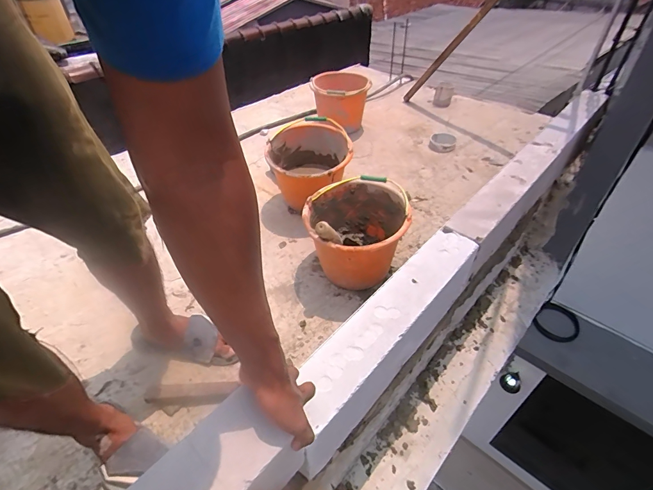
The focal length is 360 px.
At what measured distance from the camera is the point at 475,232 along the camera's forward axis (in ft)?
3.043

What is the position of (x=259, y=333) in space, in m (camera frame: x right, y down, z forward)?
(-0.074, 0.098, 0.404)

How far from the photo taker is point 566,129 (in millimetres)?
1363

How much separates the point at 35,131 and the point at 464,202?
1.298 metres

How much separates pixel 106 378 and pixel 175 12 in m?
0.925

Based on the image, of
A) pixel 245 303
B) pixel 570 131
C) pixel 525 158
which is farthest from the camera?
pixel 570 131

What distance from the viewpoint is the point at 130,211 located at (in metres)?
0.593

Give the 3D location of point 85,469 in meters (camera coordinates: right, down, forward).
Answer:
(-0.494, 0.459, 0.741)

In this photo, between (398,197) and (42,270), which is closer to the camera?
(398,197)

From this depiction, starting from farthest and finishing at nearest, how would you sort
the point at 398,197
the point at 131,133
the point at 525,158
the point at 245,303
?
the point at 525,158 → the point at 398,197 → the point at 245,303 → the point at 131,133

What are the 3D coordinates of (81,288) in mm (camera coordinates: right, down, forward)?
(-757, 133, 1115)

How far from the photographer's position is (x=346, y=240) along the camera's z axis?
1.009m

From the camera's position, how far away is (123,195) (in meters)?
0.581

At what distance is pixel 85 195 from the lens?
1.768 feet

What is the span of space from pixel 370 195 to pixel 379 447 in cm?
77.0

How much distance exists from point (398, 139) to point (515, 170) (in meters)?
0.716

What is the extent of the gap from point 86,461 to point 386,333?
0.677 m

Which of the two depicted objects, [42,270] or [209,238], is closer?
[209,238]

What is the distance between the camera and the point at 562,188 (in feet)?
5.015

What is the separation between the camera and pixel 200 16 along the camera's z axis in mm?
230

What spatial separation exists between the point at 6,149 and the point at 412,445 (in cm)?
119.1

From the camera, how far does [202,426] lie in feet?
1.513

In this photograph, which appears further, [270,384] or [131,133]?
[270,384]
